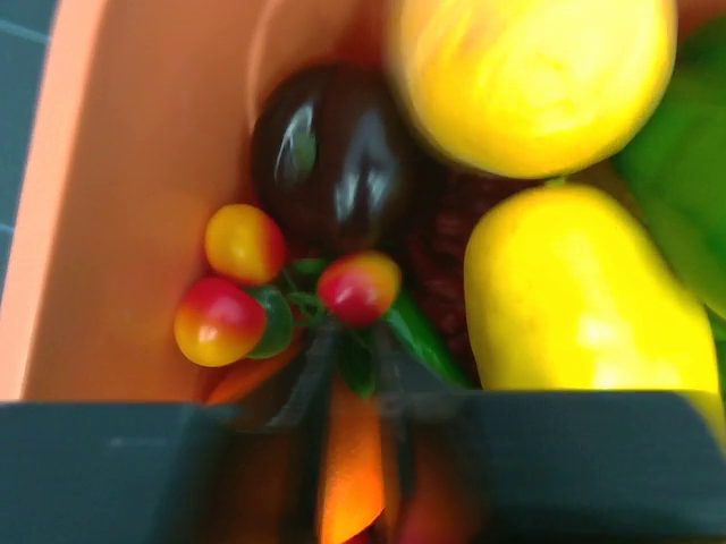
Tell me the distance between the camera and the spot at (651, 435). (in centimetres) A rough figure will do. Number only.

3

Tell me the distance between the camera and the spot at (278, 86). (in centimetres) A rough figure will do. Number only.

13

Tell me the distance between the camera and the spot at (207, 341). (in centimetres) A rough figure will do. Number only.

12

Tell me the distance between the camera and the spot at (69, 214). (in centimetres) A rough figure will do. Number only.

8

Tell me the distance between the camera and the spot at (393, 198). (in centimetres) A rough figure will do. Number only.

12

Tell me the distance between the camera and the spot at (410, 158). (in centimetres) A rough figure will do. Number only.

12

